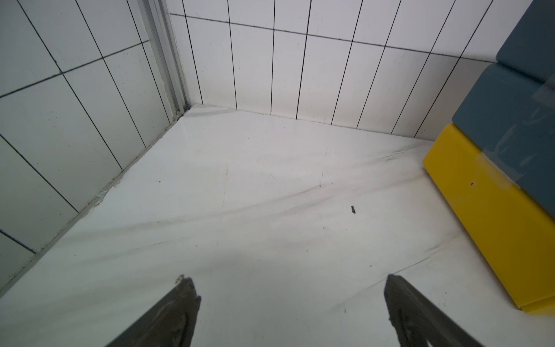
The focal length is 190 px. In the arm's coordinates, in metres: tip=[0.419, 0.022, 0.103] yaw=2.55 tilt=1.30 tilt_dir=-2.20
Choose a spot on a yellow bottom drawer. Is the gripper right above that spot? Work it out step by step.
Yellow bottom drawer: pixel (492, 219)
Going straight down, the gripper lands at: (272, 329)
Offset right in the image ~ 0.231 m
Offset up in the image ~ 0.087 m
Image right, in the arm's axes = (cos(yaw), sin(yaw)) = (cos(2.55), sin(2.55)) = (-0.830, 0.558)
Image up, in the arm's axes = (-sin(yaw), cos(yaw)) = (-0.558, -0.830)
Move = offset right * image right + offset up * image up = 0.231 * (-0.830, 0.558) + 0.087 * (-0.558, -0.830) = (-0.240, 0.057) m
Goal = tip + move = (0.419, 0.022) + (-0.240, 0.057) = (0.179, 0.079) m
Distance to move = sqrt((-0.240)**2 + 0.057**2) = 0.247 m
Lined up (within 0.02 m)? 0.247 >= 0.02, so no
